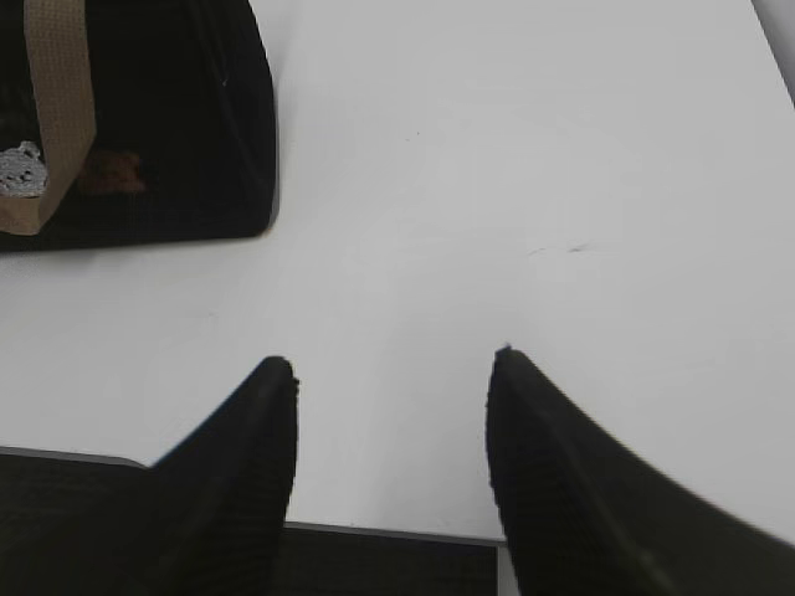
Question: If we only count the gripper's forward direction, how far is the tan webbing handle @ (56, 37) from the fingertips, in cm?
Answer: Close to 19.6 cm.

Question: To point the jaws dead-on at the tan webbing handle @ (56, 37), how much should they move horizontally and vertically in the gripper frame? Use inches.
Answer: Move the gripper 5.7 in left and 2.2 in up.

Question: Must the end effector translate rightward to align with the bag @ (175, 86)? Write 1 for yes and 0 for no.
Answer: 0

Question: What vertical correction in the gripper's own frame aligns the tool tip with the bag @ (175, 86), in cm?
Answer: For the arm to point straight at the bag @ (175, 86), its up/down shift in the gripper's frame is 3.2 cm up.

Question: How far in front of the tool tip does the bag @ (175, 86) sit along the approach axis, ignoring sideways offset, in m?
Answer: Roughly 0.225 m ahead of the tips.

